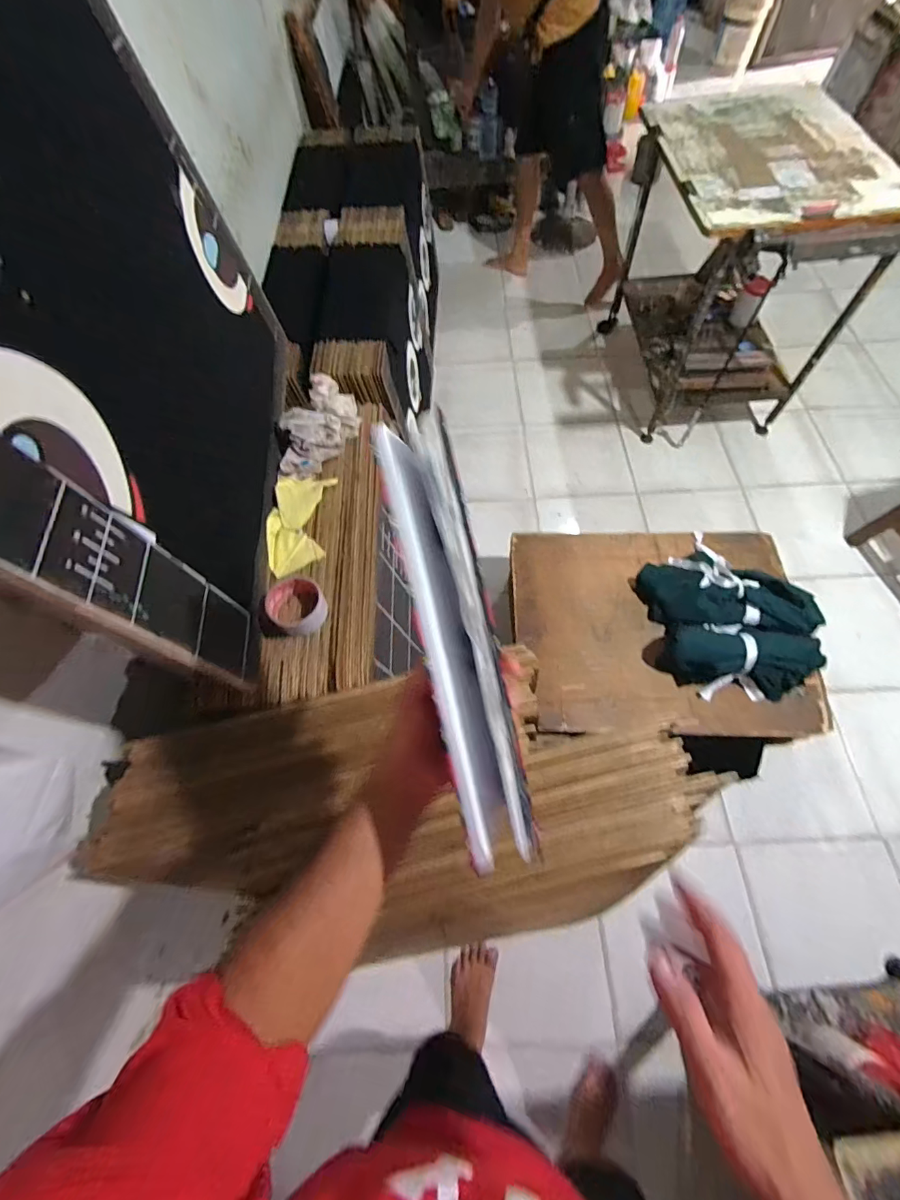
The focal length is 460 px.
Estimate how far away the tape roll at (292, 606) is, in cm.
71.7
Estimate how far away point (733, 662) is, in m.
1.139
